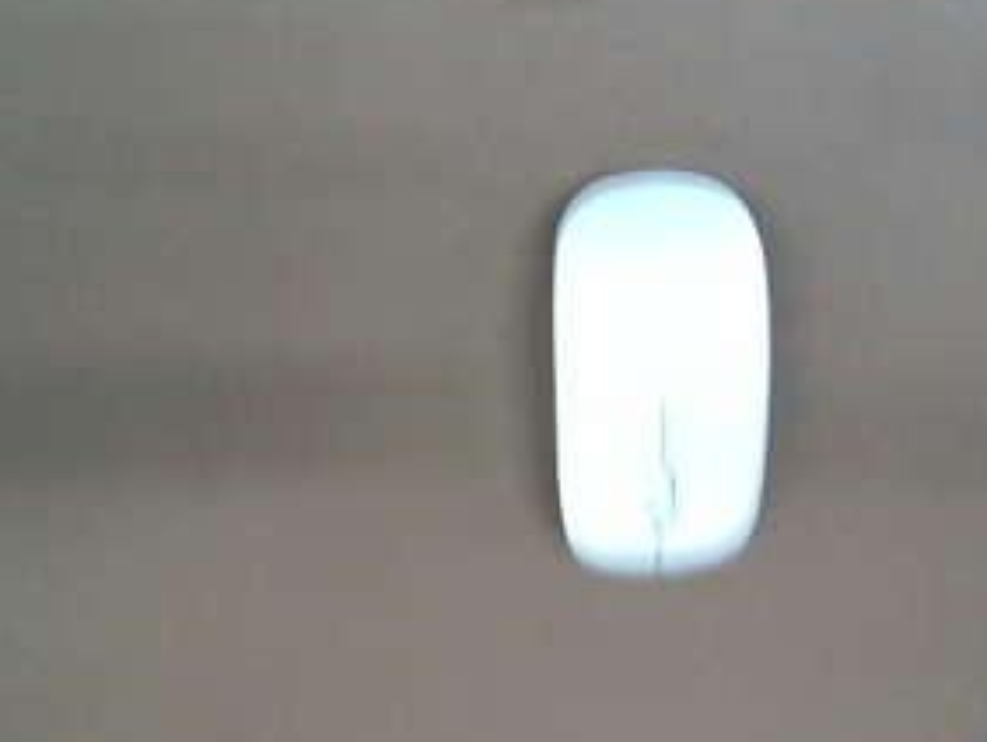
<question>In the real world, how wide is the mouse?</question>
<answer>Looks like 5.8 cm.</answer>
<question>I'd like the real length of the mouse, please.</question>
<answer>It comes to about 11.5 cm.</answer>
